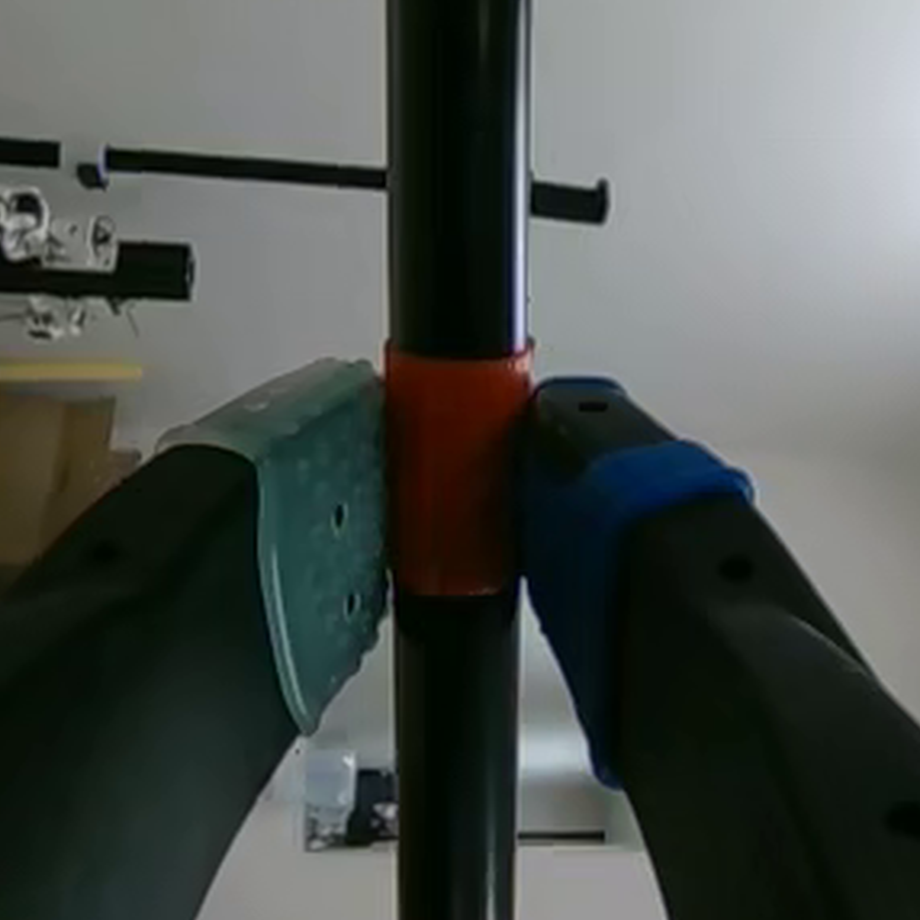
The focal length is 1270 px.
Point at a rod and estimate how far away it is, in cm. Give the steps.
Pixel: (455, 101)
Endpoints: (387, 389), (525, 389)
Size in pixels = 525 − 387 = 138 px
Real size ≈ 1.3 cm
Depth = focal length × real size ÷ size in pixels = 1270 × 1.3 ÷ 138 = 12.0 cm
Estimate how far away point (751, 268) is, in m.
2.07
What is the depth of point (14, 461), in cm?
231.8
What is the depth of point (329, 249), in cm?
203.6
